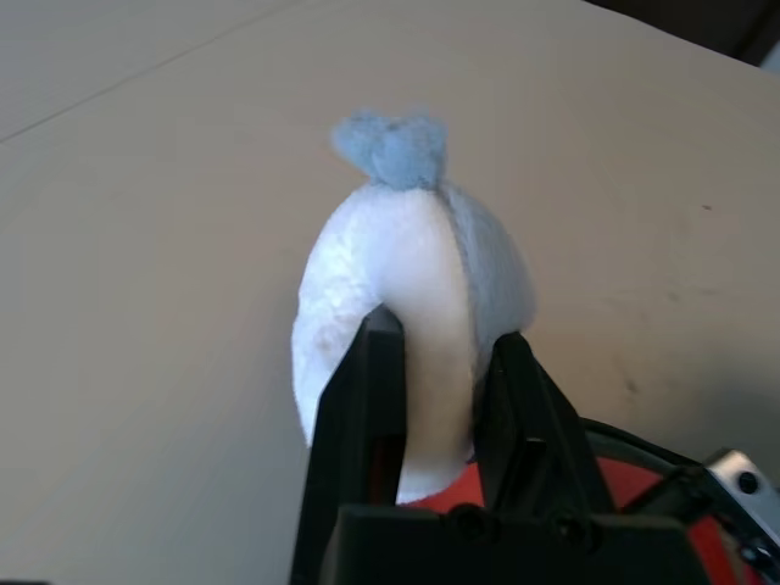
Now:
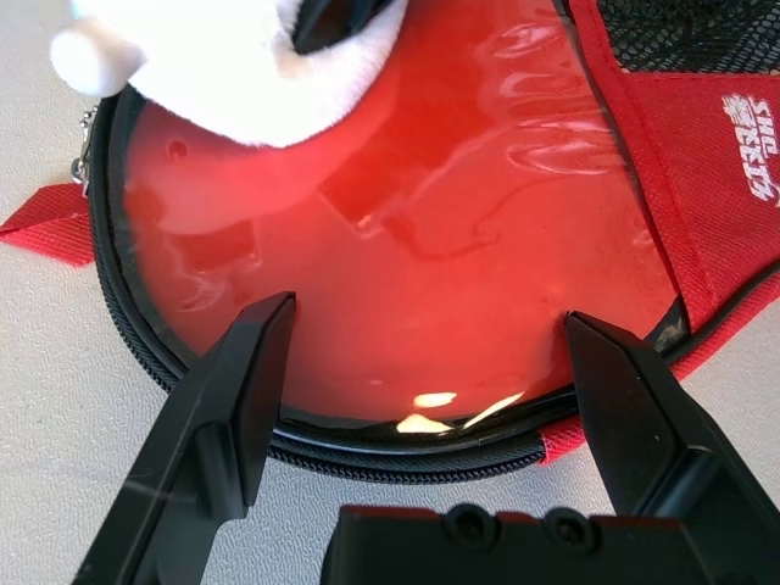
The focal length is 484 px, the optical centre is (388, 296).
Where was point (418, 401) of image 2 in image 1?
out of view
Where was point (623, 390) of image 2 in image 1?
on the gripper
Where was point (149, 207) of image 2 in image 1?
out of view
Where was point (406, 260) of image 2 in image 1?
out of view
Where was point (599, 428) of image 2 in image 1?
on the gripper
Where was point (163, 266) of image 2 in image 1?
out of view
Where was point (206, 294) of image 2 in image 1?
out of view
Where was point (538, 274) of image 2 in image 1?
out of view
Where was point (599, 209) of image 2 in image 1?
out of view
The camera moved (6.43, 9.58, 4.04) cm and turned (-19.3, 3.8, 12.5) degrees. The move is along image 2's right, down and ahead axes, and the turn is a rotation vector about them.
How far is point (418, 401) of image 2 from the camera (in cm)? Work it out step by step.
Same point in image 1: out of view, so can't triangulate
Depth ≈ 13.2 cm
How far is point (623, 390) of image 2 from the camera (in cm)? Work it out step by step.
Same point in image 1: it moves with the camera, so can't triangulate
Depth ≈ 9.7 cm
